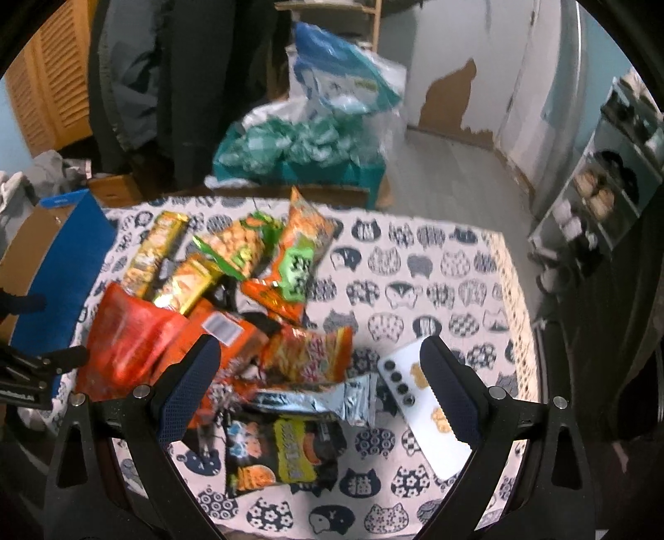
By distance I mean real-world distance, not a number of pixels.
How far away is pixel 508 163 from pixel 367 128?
4.847ft

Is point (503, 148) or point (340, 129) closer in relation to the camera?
point (340, 129)

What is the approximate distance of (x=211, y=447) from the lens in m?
0.19

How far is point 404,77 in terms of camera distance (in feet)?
0.89

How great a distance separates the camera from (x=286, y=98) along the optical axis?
2.025 feet

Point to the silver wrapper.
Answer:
(332, 401)

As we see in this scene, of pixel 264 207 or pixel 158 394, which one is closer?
pixel 158 394

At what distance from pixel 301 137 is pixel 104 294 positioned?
39.7 centimetres

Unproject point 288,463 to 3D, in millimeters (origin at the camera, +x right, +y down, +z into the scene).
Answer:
(-27, 164, 170)

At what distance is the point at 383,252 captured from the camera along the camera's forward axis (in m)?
0.33

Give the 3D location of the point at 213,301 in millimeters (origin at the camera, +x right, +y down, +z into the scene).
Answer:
(-122, 37, 271)

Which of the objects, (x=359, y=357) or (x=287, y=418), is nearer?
(x=287, y=418)

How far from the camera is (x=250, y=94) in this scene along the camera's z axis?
19.72 inches

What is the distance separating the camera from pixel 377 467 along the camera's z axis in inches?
7.53

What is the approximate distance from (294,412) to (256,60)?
68.3 centimetres

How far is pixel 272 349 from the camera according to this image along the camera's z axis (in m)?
0.22

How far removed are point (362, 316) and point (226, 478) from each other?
9.11 inches

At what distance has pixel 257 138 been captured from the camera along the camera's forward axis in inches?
15.96
